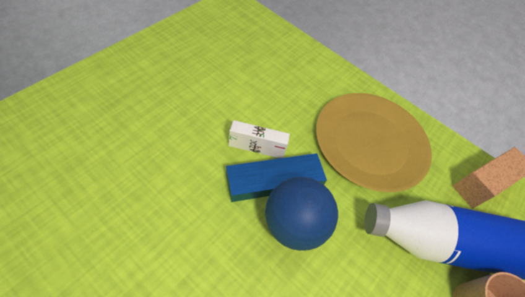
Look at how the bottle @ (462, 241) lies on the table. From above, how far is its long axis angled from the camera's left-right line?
9°

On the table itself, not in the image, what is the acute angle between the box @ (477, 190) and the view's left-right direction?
29°

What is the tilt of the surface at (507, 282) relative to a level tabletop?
89°

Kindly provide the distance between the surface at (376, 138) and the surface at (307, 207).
7 inches

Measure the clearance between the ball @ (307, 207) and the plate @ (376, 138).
2 inches

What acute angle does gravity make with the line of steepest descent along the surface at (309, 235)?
36°

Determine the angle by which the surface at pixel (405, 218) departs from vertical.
66°

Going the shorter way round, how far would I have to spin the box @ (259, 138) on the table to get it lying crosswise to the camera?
12°

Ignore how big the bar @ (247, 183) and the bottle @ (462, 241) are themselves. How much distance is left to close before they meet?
2 inches

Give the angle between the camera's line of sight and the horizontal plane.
57°

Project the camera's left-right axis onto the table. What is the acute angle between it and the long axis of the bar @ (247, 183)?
13°

